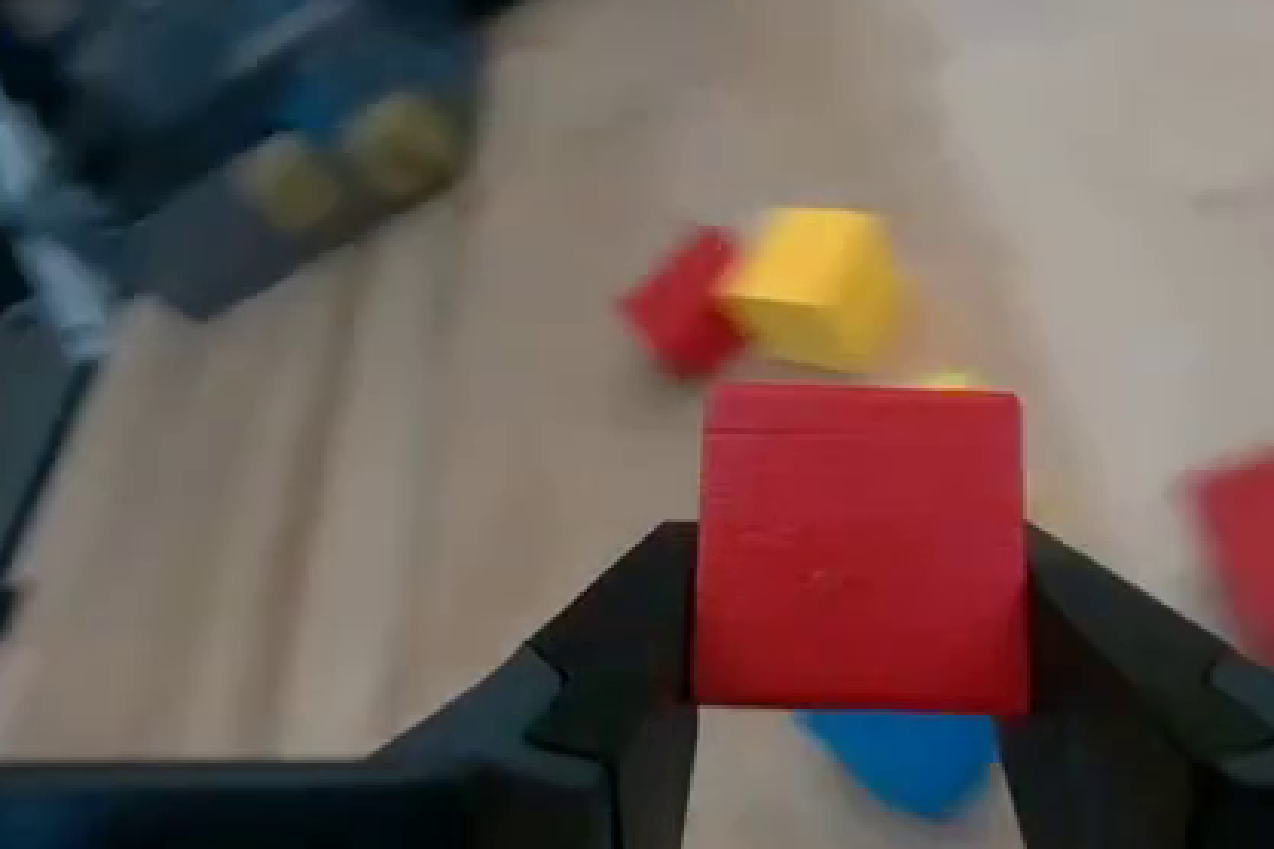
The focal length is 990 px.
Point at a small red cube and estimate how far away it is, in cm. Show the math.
Pixel: (673, 313)
Edges: (664, 265), (738, 346)
Apparent size = √((738 - 664)² + (346 - 265)²) = 110 px
Real size ≈ 3.2 cm
Depth = focal length × real size / apparent size = 990 × 3.2 / 110 = 28.8 cm
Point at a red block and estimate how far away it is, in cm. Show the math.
Pixel: (856, 615)
Edges: (699, 543), (1023, 553)
Apparent size = √((1023 - 699)² + (553 - 543)²) = 324 px
Real size ≈ 2.9 cm
Depth = focal length × real size / apparent size = 990 × 2.9 / 324 = 8.9 cm
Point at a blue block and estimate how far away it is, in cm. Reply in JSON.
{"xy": [918, 755], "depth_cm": 17.3}
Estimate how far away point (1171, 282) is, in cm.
22.8
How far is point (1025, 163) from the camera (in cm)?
27.1
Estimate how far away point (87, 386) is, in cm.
49.0
